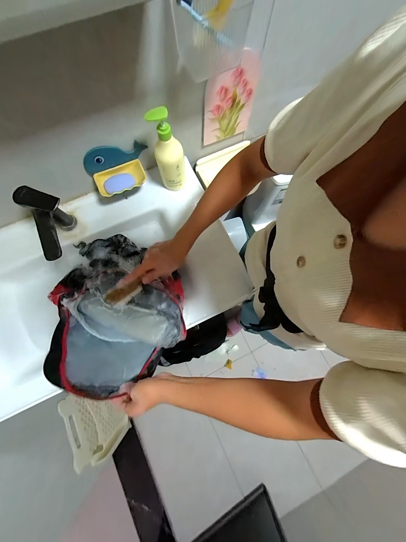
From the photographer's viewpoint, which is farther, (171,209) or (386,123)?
(171,209)

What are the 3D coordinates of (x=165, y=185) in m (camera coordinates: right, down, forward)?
(-0.108, -0.248, 0.566)

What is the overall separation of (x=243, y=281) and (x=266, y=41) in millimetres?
535

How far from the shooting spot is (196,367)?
1180 millimetres

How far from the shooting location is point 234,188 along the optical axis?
0.393 metres

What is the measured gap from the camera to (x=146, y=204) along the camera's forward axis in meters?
0.576

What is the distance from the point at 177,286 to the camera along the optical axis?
1.682ft

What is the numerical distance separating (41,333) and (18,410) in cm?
17.3

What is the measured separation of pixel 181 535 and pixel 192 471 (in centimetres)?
24.3

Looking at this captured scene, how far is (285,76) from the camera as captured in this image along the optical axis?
506 millimetres

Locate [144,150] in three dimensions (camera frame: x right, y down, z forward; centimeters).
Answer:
(-15.5, -32.2, 52.2)

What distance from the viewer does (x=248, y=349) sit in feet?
4.159

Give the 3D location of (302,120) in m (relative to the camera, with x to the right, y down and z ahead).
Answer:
(0.124, -0.188, 0.244)

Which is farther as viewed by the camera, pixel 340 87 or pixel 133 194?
pixel 133 194

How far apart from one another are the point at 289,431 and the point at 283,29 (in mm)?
746

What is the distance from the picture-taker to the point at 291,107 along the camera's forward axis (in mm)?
280

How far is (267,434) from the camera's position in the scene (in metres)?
0.280

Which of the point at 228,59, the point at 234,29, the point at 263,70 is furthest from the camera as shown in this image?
the point at 263,70

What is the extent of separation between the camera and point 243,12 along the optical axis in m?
0.300

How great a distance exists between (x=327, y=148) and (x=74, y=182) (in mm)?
571

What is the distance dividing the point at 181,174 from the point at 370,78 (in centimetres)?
42.4

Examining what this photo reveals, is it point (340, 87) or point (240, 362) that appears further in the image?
point (240, 362)

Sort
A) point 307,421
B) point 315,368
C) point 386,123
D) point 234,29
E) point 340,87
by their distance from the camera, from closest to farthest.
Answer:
1. point 386,123
2. point 340,87
3. point 307,421
4. point 234,29
5. point 315,368
